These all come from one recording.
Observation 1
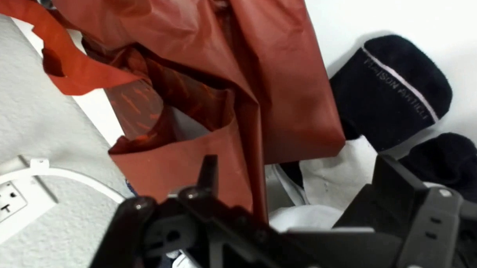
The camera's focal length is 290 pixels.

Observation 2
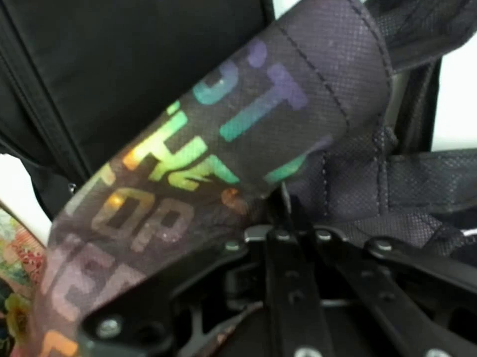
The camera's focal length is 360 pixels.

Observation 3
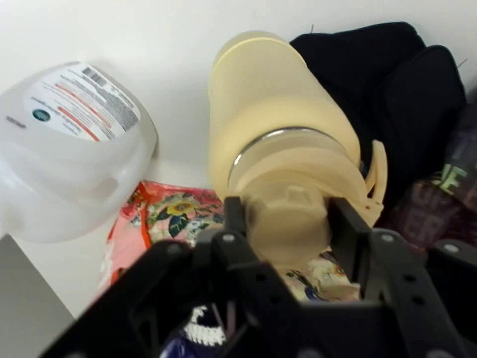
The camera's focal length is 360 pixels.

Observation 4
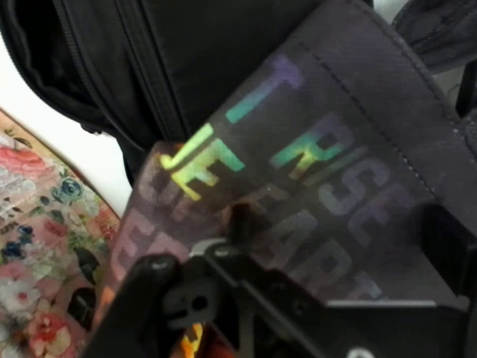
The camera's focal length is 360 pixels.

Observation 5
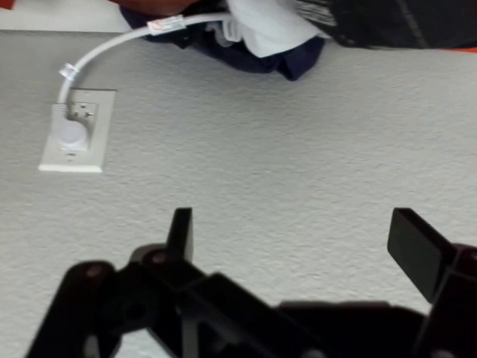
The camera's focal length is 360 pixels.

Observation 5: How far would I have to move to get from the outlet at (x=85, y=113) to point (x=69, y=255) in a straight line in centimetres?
17.0
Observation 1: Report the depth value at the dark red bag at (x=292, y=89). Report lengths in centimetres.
21.6
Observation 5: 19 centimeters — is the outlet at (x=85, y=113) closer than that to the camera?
Nope
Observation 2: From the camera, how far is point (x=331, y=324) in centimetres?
9.0
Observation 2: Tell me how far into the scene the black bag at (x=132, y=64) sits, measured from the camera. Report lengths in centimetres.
13.7
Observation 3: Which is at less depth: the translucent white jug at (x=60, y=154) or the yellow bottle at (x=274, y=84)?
yellow bottle
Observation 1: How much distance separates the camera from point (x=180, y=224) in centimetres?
11.3
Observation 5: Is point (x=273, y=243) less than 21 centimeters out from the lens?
Nope
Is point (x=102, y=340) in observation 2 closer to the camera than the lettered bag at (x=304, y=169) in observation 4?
Yep
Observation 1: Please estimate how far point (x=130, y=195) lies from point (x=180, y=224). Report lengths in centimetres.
33.9
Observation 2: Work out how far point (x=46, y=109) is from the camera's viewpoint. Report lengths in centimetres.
13.9
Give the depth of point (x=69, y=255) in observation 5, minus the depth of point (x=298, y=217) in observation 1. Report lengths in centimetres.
6.6
